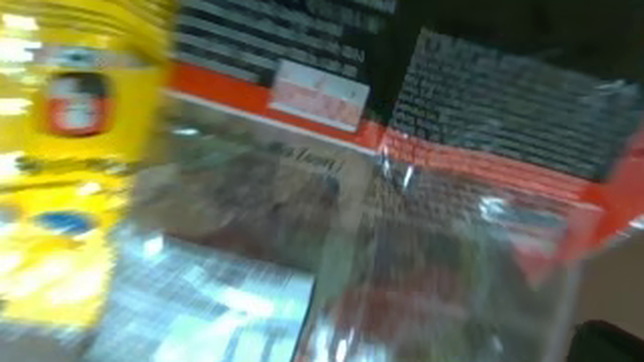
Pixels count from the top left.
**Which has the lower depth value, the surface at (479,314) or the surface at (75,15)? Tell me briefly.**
The surface at (75,15), by the look of it.

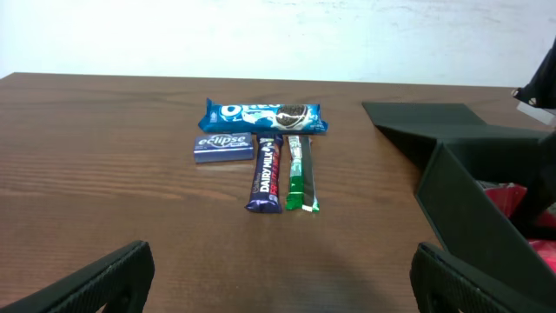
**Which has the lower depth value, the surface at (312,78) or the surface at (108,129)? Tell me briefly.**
The surface at (108,129), by the look of it.

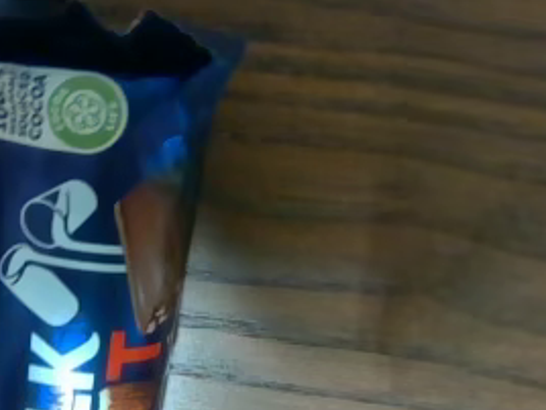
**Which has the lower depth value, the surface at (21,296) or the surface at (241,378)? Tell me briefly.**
The surface at (21,296), by the look of it.

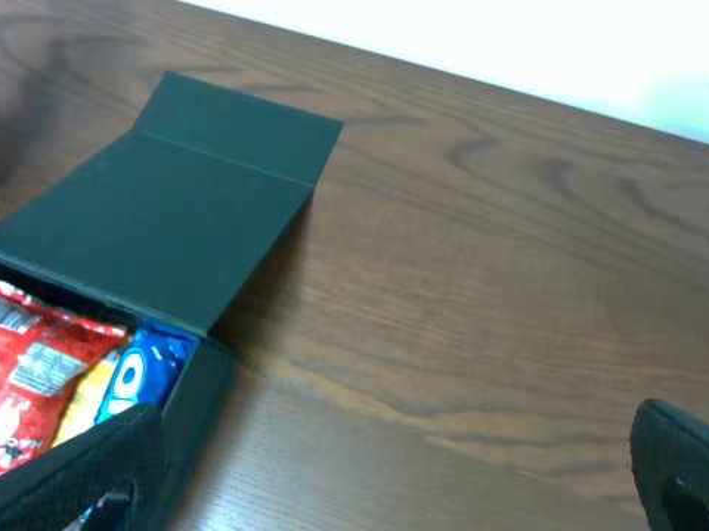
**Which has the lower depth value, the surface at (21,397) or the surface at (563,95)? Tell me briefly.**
The surface at (21,397), by the look of it.

